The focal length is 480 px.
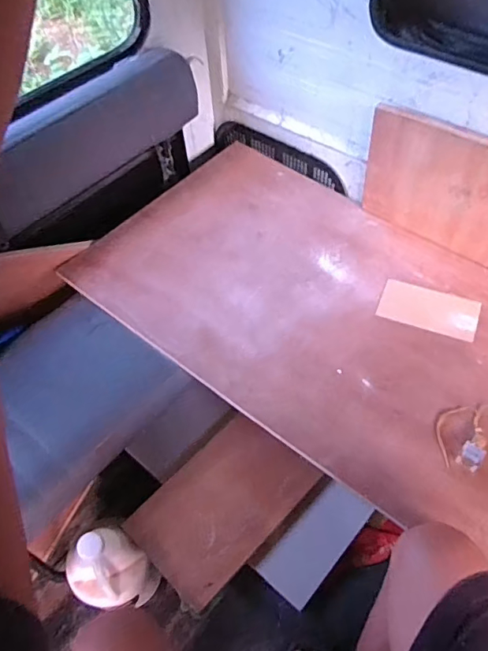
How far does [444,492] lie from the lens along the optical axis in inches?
27.14

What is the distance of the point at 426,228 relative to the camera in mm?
991

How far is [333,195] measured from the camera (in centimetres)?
108.9

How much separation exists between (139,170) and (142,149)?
0.044 metres

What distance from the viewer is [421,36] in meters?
0.848

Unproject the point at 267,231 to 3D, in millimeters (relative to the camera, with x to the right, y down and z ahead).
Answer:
(51, -197, 1040)

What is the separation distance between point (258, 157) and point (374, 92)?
0.318 metres

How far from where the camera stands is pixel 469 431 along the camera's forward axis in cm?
73.4

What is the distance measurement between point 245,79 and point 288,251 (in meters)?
0.405

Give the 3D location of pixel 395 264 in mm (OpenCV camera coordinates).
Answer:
(312, -124, 999)

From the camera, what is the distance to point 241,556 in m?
0.772

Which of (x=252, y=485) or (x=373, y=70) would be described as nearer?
(x=252, y=485)

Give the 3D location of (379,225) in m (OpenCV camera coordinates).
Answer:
(0.287, -0.209, 1.035)

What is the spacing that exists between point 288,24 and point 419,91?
0.940 ft

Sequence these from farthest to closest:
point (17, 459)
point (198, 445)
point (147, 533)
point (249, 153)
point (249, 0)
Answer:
point (249, 153)
point (249, 0)
point (198, 445)
point (147, 533)
point (17, 459)

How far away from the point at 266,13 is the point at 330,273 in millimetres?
510

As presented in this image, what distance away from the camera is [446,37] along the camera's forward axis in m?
0.851

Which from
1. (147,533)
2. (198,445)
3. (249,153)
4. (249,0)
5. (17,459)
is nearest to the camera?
(17,459)

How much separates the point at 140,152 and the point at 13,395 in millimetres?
596

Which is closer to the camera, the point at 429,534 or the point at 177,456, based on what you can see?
the point at 429,534

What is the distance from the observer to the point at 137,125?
1.048 meters

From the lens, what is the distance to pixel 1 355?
85.7cm

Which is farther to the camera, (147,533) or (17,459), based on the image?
(147,533)
